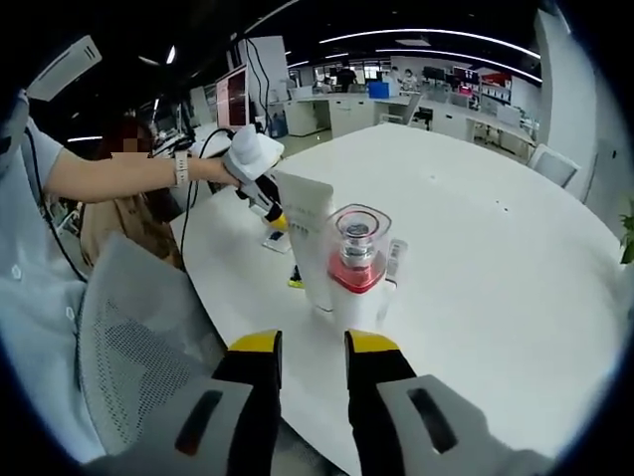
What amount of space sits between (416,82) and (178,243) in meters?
5.342

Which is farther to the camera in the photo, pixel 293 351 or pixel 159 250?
pixel 159 250

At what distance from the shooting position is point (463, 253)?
29.5cm

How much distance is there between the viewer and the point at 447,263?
0.942 feet

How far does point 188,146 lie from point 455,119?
226.3 centimetres

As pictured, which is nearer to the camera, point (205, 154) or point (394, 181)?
point (394, 181)

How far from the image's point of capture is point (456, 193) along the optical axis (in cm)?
42.8

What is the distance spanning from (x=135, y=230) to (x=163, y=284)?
45.0cm

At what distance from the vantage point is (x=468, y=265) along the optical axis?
10.83 inches

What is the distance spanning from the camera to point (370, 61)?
3.720m

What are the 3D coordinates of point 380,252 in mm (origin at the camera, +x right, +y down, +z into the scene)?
(44, 10, 140)

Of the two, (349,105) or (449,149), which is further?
(349,105)

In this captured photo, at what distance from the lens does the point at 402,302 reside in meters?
0.255

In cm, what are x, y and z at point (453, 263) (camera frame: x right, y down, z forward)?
(21.9, 4.1, 28.4)

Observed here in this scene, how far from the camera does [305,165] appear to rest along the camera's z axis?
63.3cm

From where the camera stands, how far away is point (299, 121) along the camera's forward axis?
10.867ft

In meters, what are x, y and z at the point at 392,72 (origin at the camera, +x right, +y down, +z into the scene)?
(1.841, -4.008, 3.654)

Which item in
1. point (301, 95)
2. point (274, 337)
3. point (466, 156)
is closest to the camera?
point (274, 337)

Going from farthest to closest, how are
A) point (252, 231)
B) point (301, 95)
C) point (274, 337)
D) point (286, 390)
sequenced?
1. point (301, 95)
2. point (252, 231)
3. point (286, 390)
4. point (274, 337)

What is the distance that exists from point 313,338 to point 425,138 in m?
0.911

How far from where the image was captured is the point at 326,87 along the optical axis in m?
3.400

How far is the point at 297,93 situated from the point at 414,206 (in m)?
3.653
